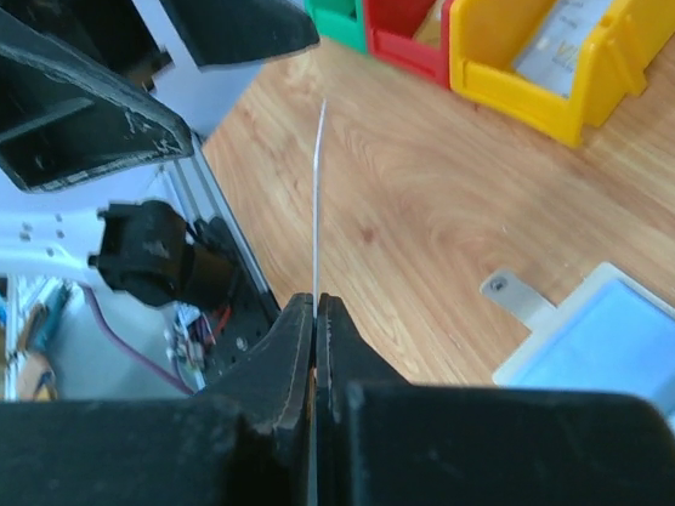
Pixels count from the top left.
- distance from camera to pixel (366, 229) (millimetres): 470
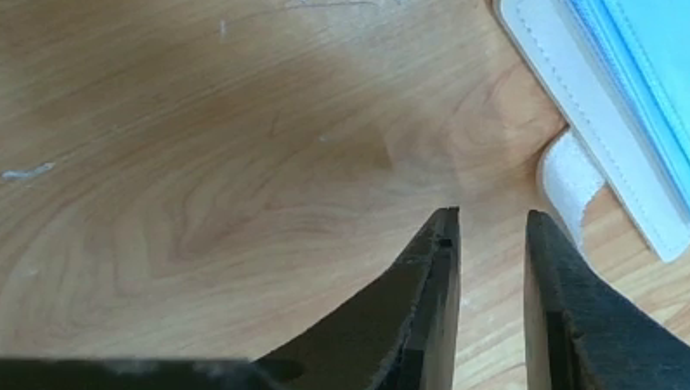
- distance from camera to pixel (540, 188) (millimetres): 171
